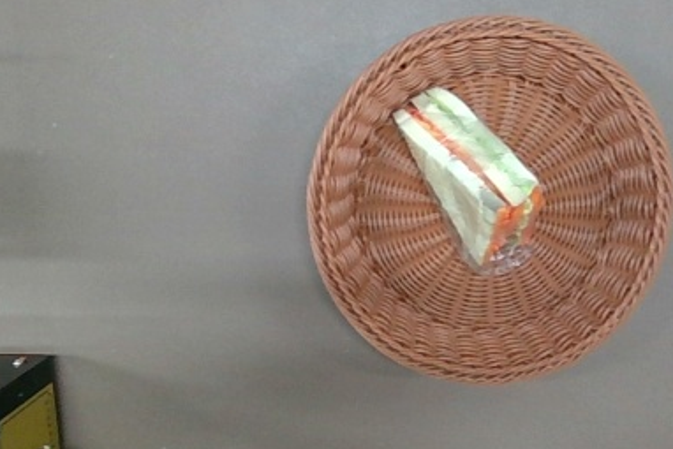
> Width of the basket @ <358, 236> greater than 50 centimeters?
no
> What's the distance from my viewpoint to the basket @ <358, 236>? Use cm. Leave out the unit.
59.0
